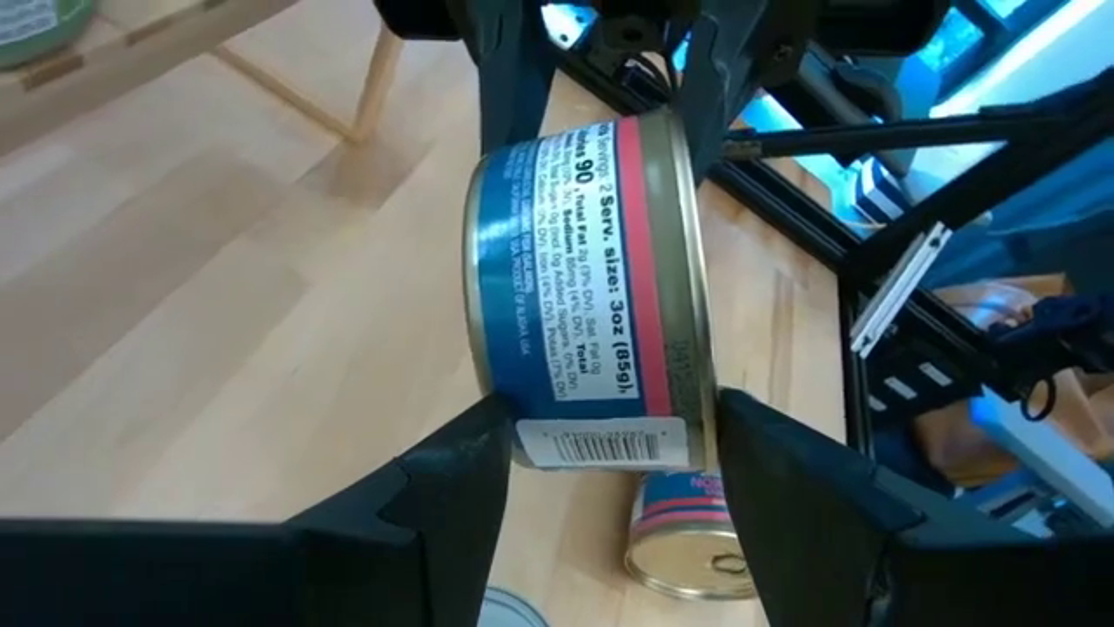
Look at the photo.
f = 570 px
Tell me the width of the gold-lidded tin located at (585, 286) in the real world. I need it in cm. Just the number.
=> 4.5
How long is the gold-lidded tin located at (585, 286) physically? I need it in cm. Just the number.
=> 6.9
Estimate how far from the lens the gold-lidded tin located at (585, 286) is. I need it in cm. Just the number.
=> 10.2
